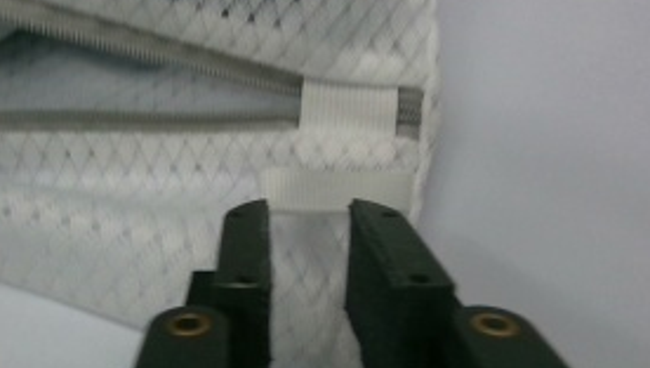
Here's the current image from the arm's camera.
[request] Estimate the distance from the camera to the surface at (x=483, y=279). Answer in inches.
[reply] 5.0 inches
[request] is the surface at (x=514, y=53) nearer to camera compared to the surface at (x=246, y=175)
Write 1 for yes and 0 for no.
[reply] 0
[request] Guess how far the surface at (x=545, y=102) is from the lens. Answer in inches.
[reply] 6.3 inches
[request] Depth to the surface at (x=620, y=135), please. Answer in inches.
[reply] 6.1 inches
